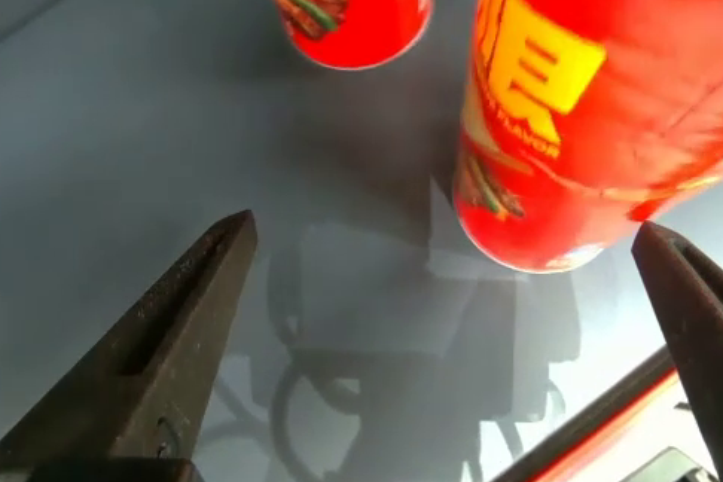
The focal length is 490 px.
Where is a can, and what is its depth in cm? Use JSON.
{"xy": [354, 26], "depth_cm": 18.8}
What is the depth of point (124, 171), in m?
0.215
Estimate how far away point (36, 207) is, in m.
0.215
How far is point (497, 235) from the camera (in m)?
0.165
